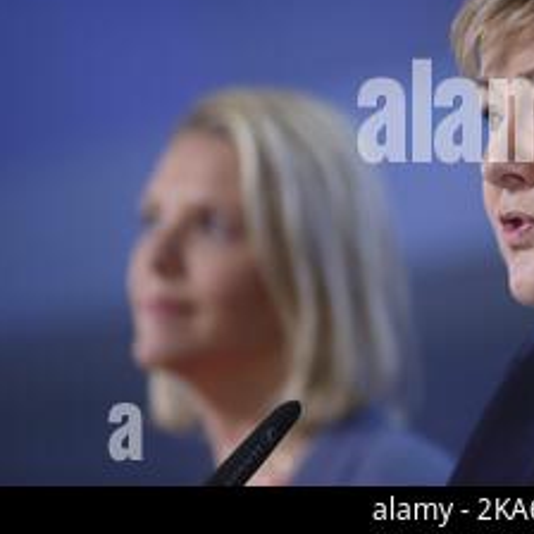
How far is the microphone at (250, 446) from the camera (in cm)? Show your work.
Edges: (300, 402), (221, 486)
Actual size across the view ≈ 11.7 cm
Size in pixels = √((300 − 221)² + (486 − 402)²) = 115 px
Focal length ≈ 4040 px
Distance from the camera = focal length × actual size ÷ size in pixels = 4040 × 11.7 ÷ 115 = 411.0 cm
